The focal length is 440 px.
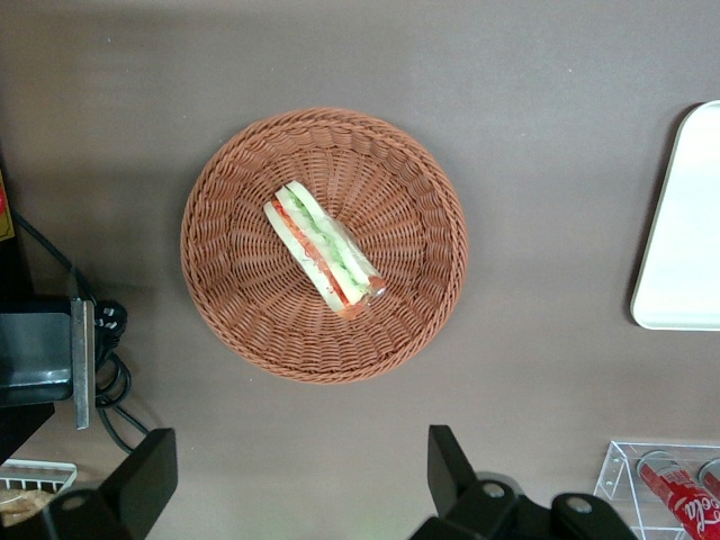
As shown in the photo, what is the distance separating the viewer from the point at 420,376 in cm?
56.0

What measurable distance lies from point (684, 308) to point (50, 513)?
0.644m

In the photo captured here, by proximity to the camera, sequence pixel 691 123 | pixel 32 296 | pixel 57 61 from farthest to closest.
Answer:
pixel 32 296, pixel 691 123, pixel 57 61

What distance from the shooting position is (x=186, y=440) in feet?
1.903

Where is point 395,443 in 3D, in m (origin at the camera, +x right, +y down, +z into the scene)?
(0.044, 0.229, 0.593)

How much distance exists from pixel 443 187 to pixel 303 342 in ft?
0.787

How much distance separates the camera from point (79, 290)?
49.9 cm

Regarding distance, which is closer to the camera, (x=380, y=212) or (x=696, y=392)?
(x=380, y=212)

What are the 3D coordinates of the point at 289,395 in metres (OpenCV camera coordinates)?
(-0.095, 0.155, 0.563)

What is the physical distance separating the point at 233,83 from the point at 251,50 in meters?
0.037

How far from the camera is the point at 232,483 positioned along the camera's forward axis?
60.6cm

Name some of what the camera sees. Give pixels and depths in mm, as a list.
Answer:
- cream tray (681, 225): 502 mm
- sandwich (324, 251): 414 mm
- round reddish-brown basket (226, 293): 483 mm

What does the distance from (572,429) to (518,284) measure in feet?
0.773

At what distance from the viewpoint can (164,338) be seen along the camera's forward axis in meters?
0.529

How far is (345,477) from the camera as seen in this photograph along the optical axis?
23.98 inches

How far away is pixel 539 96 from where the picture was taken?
45.4 cm

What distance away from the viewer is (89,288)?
500 millimetres

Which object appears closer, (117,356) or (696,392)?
(117,356)
